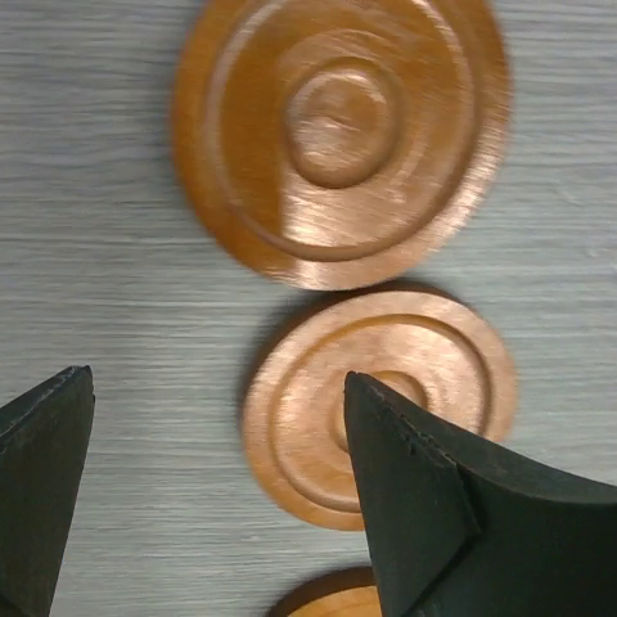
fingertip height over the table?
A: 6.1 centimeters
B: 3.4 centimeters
A: 6.1 centimeters
